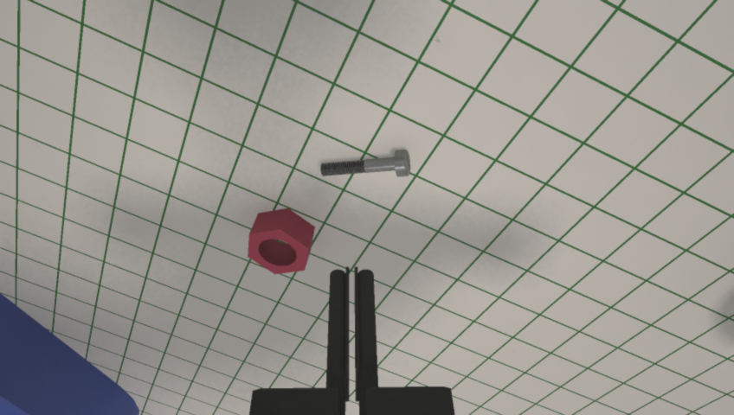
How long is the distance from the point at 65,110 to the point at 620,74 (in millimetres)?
155

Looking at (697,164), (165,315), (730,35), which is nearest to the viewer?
(730,35)

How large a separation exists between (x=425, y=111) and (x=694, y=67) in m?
0.064

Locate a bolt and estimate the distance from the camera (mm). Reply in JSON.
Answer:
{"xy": [370, 165], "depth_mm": 164}

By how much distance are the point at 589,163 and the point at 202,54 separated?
10.8cm

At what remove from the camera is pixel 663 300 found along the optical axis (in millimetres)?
190

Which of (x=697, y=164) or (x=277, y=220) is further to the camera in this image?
(x=277, y=220)

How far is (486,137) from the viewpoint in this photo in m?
0.158

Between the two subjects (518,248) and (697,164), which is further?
(518,248)

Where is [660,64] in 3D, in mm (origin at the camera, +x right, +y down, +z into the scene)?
(69, -34, 137)

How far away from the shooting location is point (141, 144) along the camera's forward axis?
0.179 m

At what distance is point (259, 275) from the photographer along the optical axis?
8.39 inches

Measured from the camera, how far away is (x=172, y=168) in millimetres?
184

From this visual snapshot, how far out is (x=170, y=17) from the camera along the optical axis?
0.486ft

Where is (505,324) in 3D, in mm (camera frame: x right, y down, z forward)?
(50, 42, 211)

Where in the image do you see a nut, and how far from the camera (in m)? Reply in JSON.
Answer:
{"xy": [276, 250], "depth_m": 0.196}

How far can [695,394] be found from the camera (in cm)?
22.2

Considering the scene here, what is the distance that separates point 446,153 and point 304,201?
0.161ft

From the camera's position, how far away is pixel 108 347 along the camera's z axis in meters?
0.265
